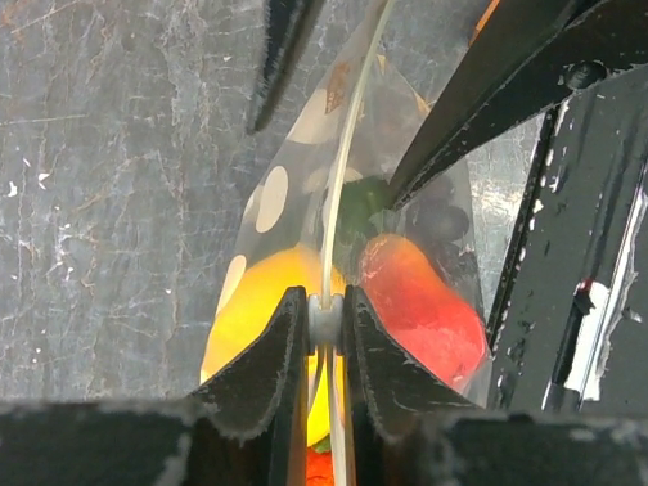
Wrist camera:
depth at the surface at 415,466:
3 cm
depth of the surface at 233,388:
8 cm
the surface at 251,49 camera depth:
39 cm
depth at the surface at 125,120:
40 cm
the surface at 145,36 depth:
40 cm
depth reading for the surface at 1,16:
42 cm
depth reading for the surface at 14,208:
41 cm
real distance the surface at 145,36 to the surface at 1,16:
12 cm
